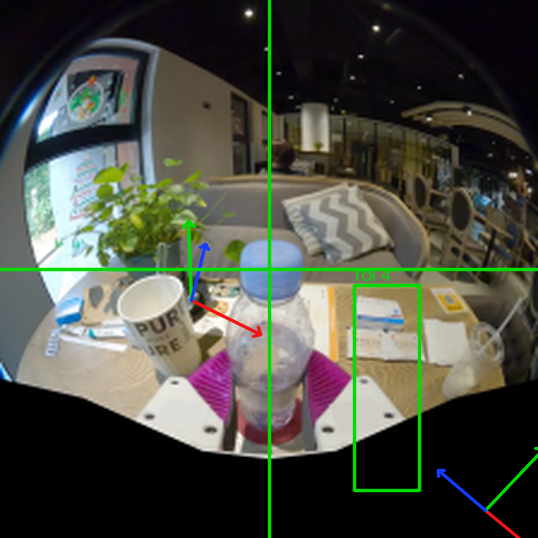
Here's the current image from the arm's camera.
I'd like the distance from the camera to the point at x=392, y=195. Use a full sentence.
The distance from the camera to the point at x=392, y=195 is 107.3 centimeters.
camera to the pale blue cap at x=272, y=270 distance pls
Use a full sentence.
From where the picture was taken, the pale blue cap at x=272, y=270 is about 8.0 centimeters away.
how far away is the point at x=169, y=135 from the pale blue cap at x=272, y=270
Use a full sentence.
Measured in 3D, the distance from the pale blue cap at x=272, y=270 to the point at x=169, y=135 is 209.5 centimeters.
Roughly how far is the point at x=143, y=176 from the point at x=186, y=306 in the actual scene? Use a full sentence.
The distance of the point at x=143, y=176 from the point at x=186, y=306 is about 176.2 centimeters.
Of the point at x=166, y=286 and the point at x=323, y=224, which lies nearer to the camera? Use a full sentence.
In the comparison between the point at x=166, y=286 and the point at x=323, y=224, the closer to the camera is the point at x=166, y=286.
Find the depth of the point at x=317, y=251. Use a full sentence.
The point at x=317, y=251 has a depth from the camera of 105.8 centimeters.
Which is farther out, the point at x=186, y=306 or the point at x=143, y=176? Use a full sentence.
Of the point at x=186, y=306 and the point at x=143, y=176, the one farther from the camera is the point at x=143, y=176.
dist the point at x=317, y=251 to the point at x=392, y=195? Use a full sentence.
In the real scene, the point at x=317, y=251 and the point at x=392, y=195 are separated by 61.8 centimeters, point to point.
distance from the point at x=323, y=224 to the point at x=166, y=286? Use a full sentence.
The 3D distance between the point at x=323, y=224 and the point at x=166, y=286 comes to 90.9 centimeters.
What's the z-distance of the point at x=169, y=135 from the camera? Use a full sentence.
The z-distance from the camera to the point at x=169, y=135 is 148.9 centimeters.
